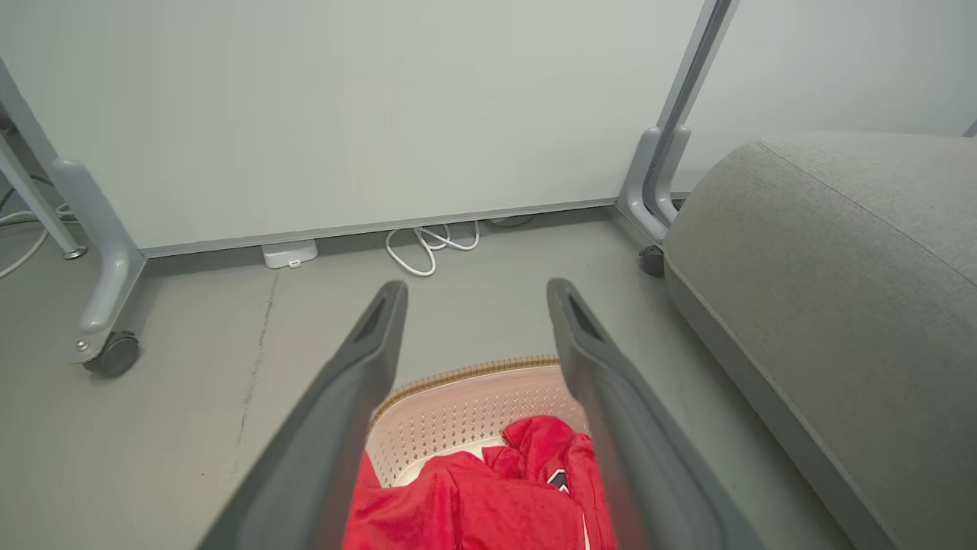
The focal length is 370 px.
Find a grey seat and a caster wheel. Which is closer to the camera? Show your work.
Grey seat: pixel (822, 239), depth ≈ 39.4 cm
Caster wheel: pixel (117, 357), depth ≈ 49.4 cm
Depths: 39.4 < 49.4
Answer: grey seat
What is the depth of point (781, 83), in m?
0.744
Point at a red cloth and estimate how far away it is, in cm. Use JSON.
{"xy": [476, 505], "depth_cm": 35.3}
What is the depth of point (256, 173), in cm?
56.2
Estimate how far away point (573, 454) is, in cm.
39.6
